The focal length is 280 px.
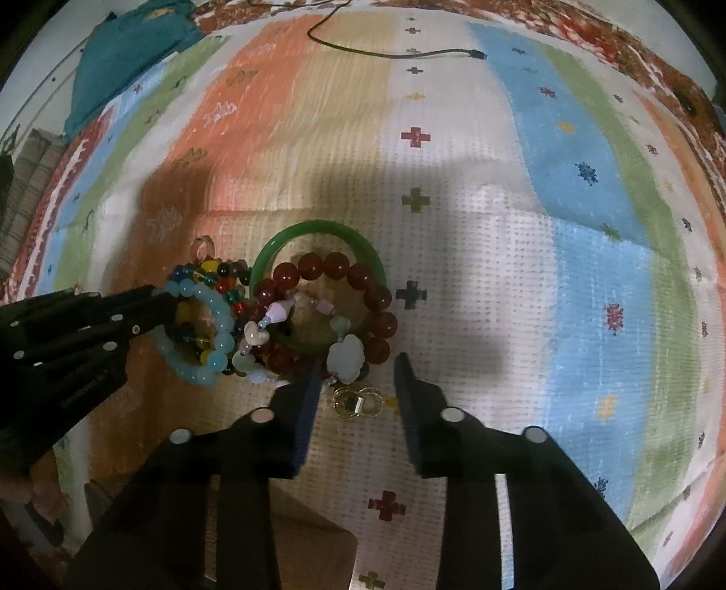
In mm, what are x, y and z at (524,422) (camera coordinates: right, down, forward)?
(86, 66, 119)

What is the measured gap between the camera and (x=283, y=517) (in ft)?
0.382

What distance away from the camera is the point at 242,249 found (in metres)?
0.161

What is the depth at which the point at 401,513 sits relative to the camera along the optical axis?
0.369ft

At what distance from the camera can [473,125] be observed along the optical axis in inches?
6.70

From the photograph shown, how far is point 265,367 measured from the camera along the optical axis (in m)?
0.132

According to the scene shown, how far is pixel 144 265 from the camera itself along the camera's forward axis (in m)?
0.165

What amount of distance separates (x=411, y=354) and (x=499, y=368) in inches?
1.87

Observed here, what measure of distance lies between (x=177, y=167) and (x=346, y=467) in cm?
26.0

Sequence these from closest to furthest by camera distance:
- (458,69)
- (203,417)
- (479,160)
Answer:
(203,417), (479,160), (458,69)

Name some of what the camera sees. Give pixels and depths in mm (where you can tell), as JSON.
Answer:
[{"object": "dark red bead bracelet", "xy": [377, 295]}, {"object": "pale pendant", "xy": [347, 354], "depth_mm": 126}, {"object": "small gold charm", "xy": [356, 402], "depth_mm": 133}, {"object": "green bangle", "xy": [318, 229]}, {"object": "brown box", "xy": [313, 540]}]

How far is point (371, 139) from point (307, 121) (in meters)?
0.059

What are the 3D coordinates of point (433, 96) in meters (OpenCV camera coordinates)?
(0.059, -0.167, 0.183)

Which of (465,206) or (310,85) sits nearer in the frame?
(465,206)

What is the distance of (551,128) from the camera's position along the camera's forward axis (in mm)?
167

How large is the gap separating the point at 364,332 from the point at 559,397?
11.6 cm

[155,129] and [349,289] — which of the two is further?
[155,129]

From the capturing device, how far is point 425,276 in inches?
5.72
